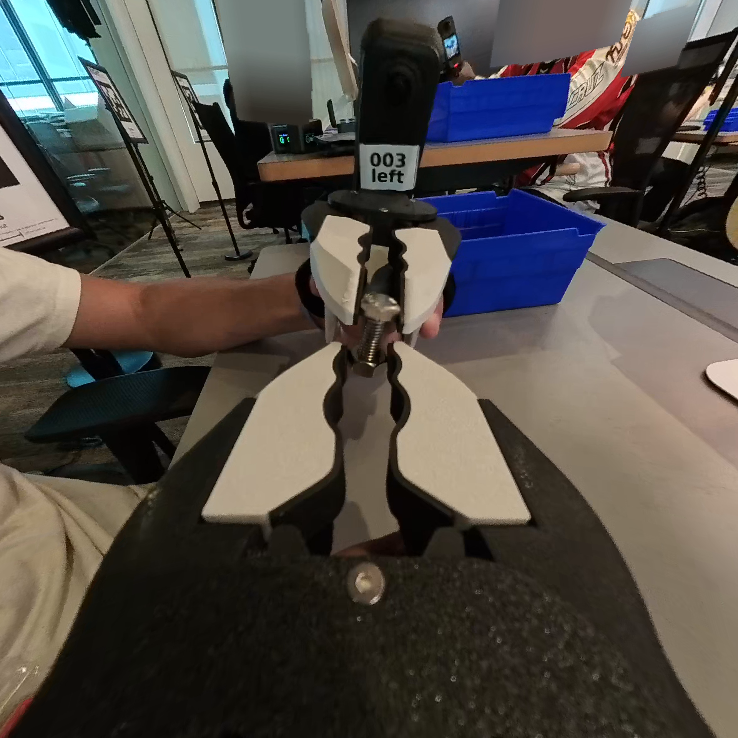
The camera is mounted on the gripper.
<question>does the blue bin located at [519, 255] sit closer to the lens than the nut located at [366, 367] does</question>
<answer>nope</answer>
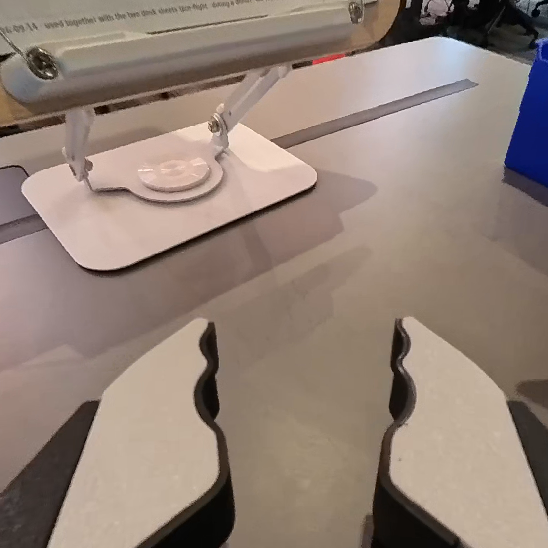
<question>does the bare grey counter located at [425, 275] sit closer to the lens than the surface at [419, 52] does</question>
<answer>yep</answer>
